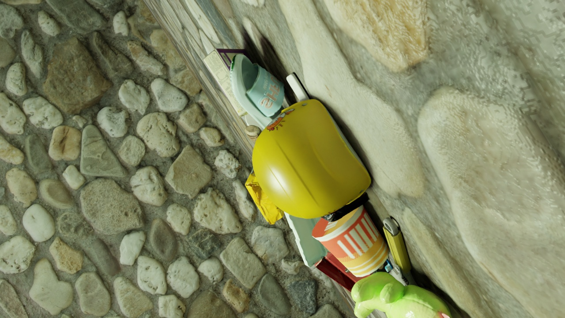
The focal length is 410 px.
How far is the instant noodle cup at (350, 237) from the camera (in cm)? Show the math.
Edges: (321, 218), (358, 277)
Actual span ≈ 14.5 cm
Apparent span = sqrt((358 - 321)^2 + (277 - 218)^2) = 70 px
Distance from the camera = focal length * actual span / apparent span = 410 * 14.5 / 70 = 84.9 cm
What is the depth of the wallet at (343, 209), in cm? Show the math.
Edges: (326, 220), (368, 196)
Actual span ≈ 9.7 cm
Apparent span = sqrt((368 - 326)^2 + (220 - 196)^2) = 48 px
Distance from the camera = focal length * actual span / apparent span = 410 * 9.7 / 48 = 82.9 cm
